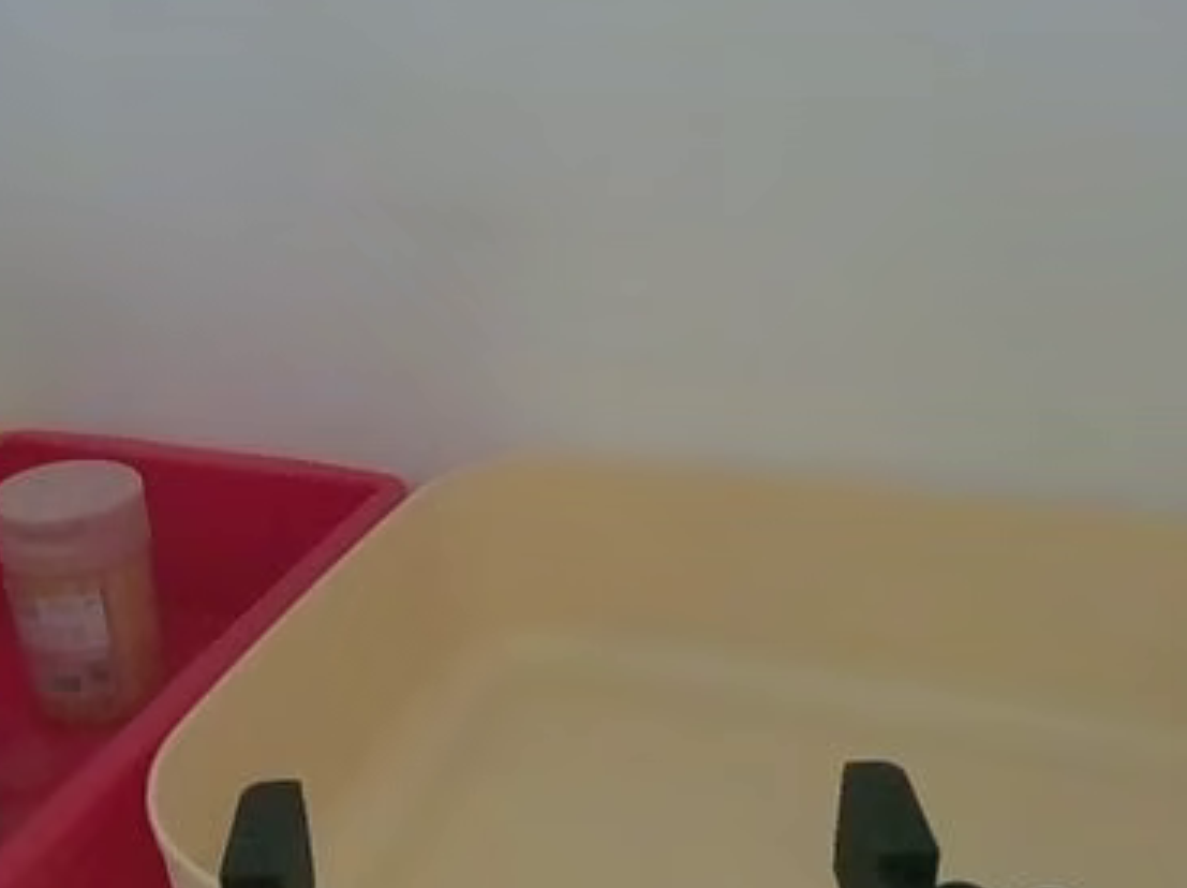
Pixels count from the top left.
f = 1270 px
The length of the pink-lidded jar at 72,522 is about 3 inches.
The width across the pink-lidded jar at 72,522 works out to 2 inches.
